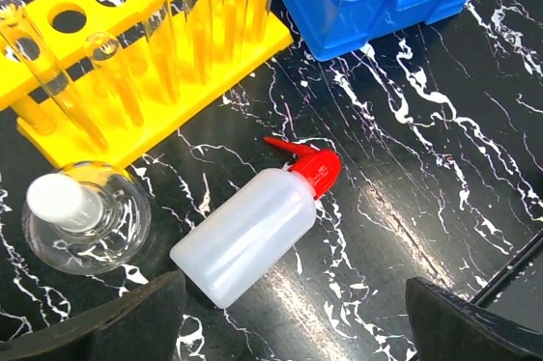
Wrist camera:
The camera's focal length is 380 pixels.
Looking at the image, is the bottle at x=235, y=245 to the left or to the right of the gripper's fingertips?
Left
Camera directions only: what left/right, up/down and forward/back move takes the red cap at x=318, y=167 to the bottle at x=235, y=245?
5.9 cm to the left, 6.0 cm down and 3.4 cm back
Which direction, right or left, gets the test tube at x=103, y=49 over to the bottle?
Right
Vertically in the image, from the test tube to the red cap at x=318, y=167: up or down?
Down
